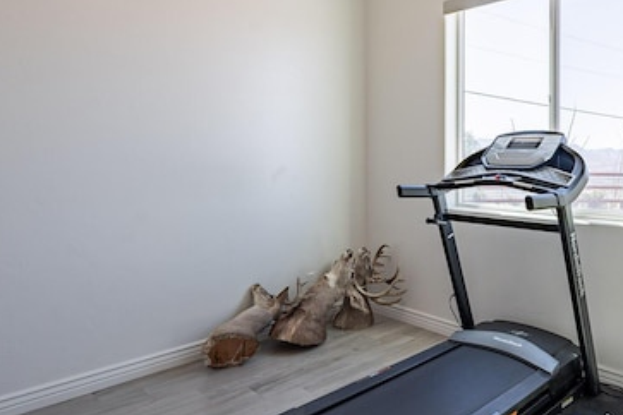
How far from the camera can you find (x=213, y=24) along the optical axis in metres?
3.27

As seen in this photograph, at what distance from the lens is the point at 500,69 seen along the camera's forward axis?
10.3 feet

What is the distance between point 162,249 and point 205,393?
0.86 meters

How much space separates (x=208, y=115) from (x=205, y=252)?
871 millimetres

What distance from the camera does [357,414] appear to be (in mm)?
2171

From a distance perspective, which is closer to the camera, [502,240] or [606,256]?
[606,256]

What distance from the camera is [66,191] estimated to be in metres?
2.90

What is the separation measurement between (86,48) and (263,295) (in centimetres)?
184

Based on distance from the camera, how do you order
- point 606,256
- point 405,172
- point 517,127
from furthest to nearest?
1. point 405,172
2. point 517,127
3. point 606,256

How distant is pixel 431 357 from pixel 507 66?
1903mm

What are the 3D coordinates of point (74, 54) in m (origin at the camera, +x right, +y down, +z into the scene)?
(-1.22, -0.83, 2.85)

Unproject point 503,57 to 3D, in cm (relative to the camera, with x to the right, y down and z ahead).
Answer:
(128, -100, 312)

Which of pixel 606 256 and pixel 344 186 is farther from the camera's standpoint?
pixel 344 186

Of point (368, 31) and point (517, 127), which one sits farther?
point (368, 31)

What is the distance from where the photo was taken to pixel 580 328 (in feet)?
7.67

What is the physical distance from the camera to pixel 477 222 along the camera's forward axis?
104 inches

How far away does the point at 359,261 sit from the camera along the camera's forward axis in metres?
3.84

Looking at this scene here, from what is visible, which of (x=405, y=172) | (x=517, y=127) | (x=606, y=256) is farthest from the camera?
(x=405, y=172)

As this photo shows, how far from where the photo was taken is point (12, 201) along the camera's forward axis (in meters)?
2.78

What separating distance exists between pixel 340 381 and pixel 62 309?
1508 mm

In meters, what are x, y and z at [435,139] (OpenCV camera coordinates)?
(0.89, -0.49, 3.49)

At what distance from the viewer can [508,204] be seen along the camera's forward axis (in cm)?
318

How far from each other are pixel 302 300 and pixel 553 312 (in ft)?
5.35
